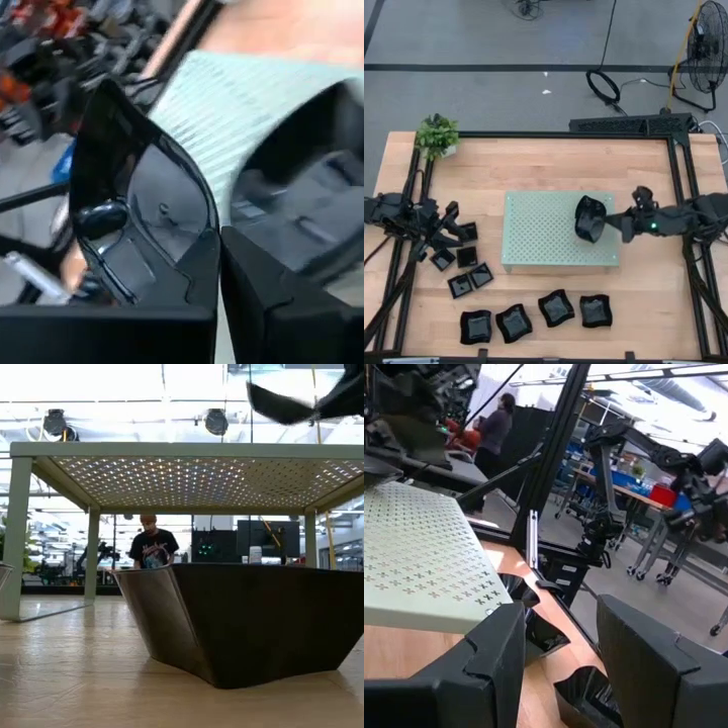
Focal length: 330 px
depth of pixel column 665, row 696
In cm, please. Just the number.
6.4

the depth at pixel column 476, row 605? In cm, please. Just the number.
21.9

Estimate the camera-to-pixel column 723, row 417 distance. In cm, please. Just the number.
490.1

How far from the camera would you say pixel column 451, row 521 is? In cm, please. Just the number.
38.1

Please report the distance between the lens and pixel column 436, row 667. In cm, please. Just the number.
6.1

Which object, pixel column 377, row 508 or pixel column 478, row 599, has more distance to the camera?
pixel column 377, row 508

